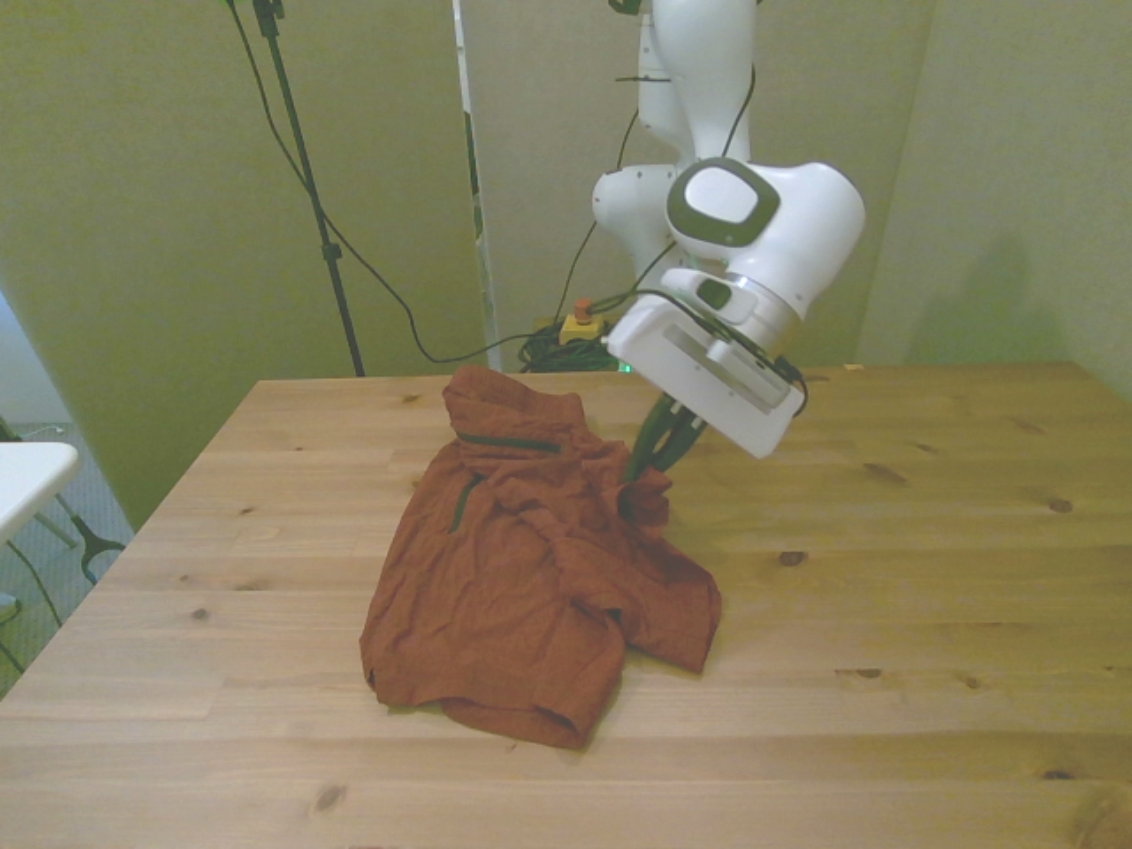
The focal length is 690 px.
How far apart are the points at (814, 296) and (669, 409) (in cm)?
16.6
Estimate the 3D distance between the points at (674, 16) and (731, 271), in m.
0.275
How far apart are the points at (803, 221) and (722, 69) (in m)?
0.225
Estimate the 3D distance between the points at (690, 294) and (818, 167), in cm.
16.9
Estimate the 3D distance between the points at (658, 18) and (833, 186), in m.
0.272
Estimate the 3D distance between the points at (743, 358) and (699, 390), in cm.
4.9
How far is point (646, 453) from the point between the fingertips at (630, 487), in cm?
4.0
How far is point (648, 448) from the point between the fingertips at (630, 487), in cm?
4.5
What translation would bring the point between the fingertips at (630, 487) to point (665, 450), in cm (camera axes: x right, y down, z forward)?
3.2, -3.6, -1.3
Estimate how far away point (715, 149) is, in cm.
77.2
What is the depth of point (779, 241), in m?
0.619
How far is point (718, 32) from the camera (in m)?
0.694
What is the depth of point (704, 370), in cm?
64.1
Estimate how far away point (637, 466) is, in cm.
65.8
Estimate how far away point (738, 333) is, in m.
0.626
